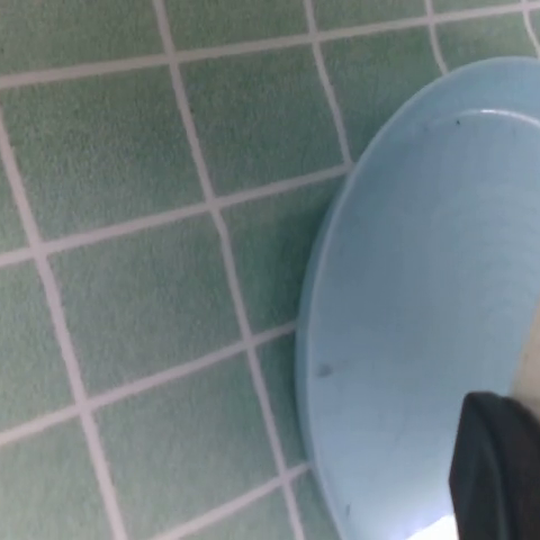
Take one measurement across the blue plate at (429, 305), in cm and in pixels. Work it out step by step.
Actual size ≈ 14.0 cm
Opposite edges: (327, 506), (528, 58)
Apparent size = √((528 − 327)² + (506 − 58)²) = 491 px
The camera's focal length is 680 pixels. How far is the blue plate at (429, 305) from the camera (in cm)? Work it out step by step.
Distance from the camera = focal length × actual size / apparent size = 680 × 14.0 / 491 = 19.4 cm
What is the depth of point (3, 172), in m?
0.14
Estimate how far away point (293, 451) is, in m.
0.17
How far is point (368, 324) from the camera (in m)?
0.18
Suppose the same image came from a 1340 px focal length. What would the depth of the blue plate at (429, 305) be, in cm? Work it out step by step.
Distance from the camera = focal length × actual size / apparent size = 1340 × 14.0 / 491 = 38.2 cm
